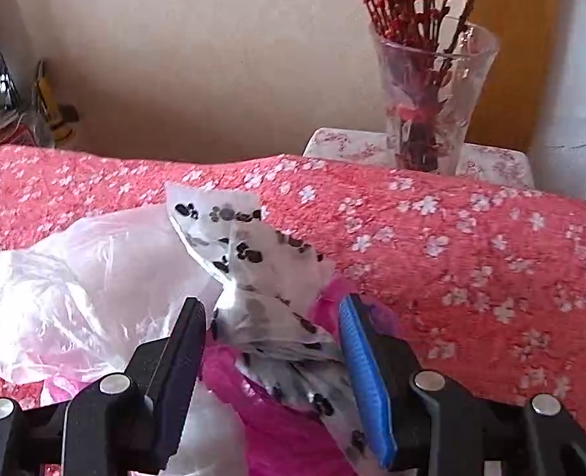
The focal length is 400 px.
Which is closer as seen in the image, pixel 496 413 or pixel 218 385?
pixel 496 413

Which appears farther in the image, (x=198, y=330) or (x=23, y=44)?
(x=23, y=44)

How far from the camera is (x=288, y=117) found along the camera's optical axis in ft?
2.667

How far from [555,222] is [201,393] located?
0.199 metres

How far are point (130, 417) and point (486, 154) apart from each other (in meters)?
0.647

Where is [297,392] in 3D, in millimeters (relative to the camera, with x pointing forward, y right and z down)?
(114, 2, 46)

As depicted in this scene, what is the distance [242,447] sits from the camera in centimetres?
10.3

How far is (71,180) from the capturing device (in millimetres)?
284

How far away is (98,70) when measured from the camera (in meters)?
0.832

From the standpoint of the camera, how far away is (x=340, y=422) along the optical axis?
4.30 inches

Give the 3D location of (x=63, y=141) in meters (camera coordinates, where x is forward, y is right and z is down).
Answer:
(0.932, -0.618, -0.251)

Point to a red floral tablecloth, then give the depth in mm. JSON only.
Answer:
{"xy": [534, 276], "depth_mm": 178}

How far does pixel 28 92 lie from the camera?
3.064ft

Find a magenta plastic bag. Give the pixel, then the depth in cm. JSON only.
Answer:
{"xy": [274, 433], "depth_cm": 11.6}

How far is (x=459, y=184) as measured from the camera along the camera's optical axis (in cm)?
21.4

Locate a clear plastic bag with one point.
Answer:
(78, 296)

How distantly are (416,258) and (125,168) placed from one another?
21.9 centimetres

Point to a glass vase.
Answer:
(430, 95)

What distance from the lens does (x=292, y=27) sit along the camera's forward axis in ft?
2.177

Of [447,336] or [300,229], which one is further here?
[300,229]

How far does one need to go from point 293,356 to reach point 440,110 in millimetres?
349
